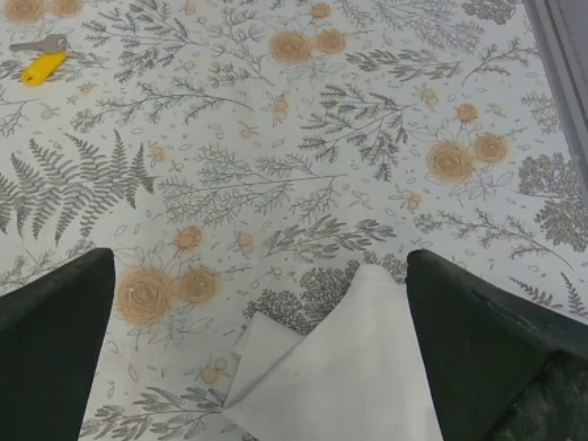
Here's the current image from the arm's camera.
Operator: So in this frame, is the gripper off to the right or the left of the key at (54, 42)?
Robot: right
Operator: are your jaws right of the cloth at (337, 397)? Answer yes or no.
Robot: no
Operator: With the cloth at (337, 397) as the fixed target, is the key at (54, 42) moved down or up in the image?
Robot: down
